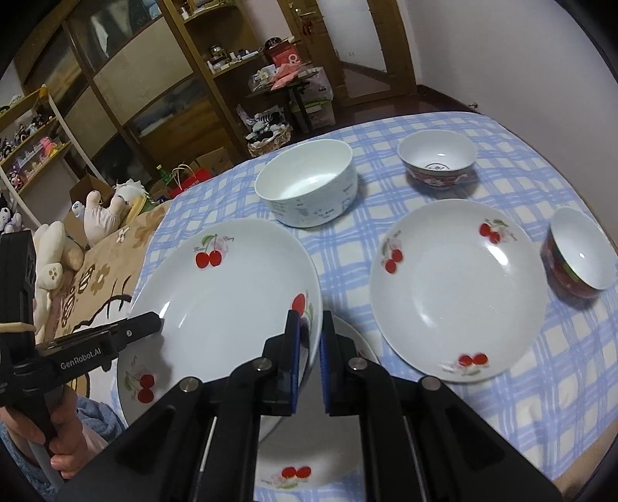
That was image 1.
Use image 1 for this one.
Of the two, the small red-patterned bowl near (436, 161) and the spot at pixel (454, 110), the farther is the spot at pixel (454, 110).
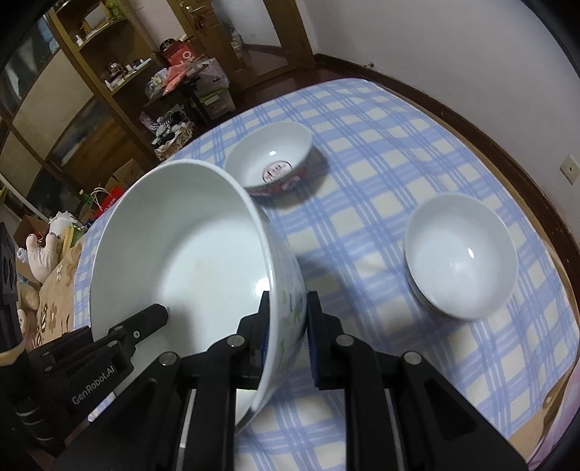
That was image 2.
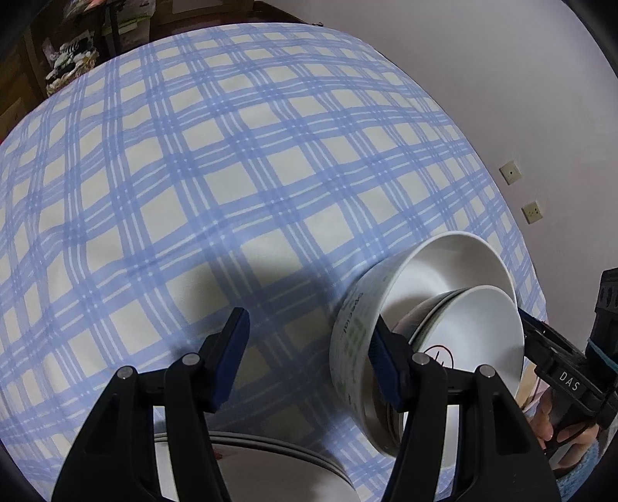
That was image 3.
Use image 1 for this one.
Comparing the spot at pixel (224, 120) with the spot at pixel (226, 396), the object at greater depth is the spot at pixel (224, 120).
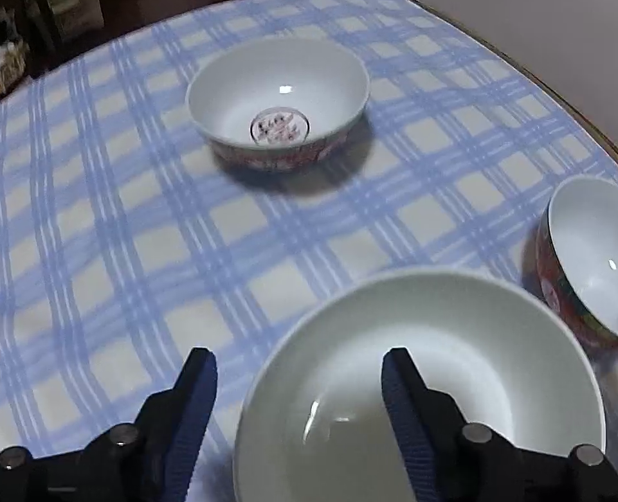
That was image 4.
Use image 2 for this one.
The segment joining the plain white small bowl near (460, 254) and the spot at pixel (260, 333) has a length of 20.5 cm.
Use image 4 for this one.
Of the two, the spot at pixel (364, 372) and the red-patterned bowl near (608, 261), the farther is the red-patterned bowl near (608, 261).
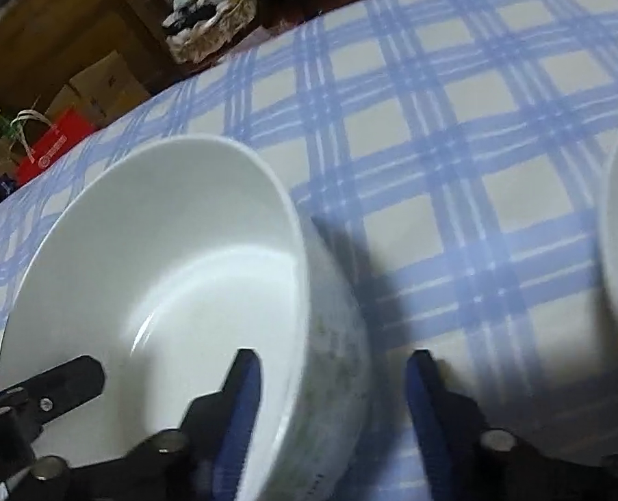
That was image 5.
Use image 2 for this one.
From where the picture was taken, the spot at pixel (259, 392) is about 6.1 cm away.
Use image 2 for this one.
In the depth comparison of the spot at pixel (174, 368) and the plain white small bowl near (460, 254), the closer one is the spot at pixel (174, 368).
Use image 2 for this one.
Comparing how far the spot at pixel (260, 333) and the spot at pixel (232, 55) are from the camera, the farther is the spot at pixel (232, 55).
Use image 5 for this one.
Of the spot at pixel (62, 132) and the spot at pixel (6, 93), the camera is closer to the spot at pixel (62, 132).
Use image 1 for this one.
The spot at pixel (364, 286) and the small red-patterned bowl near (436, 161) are 23.0 cm apart.
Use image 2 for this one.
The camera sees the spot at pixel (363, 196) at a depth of 23.6 cm.
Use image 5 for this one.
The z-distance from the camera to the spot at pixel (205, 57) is 105.7 cm.
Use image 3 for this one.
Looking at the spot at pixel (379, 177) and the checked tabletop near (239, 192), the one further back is the spot at pixel (379, 177).
